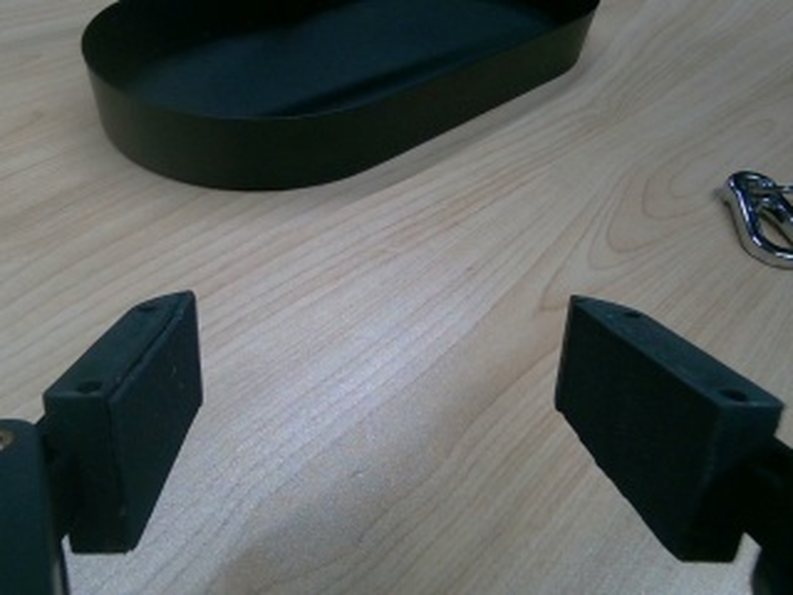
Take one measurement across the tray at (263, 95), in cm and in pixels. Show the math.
Actual size ≈ 19.5 cm
Edges: (95, 95), (516, 95)
Apparent size = 516 - 95 = 421 px
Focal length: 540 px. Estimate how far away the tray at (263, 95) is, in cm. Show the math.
Distance from the camera = focal length * actual size / apparent size = 540 * 19.5 / 421 = 25.0 cm
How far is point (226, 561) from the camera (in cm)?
12.0
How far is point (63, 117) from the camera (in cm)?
24.6
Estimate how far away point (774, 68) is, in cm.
30.8
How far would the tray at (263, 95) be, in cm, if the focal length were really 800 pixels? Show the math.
Distance from the camera = focal length * actual size / apparent size = 800 * 19.5 / 421 = 37.1 cm
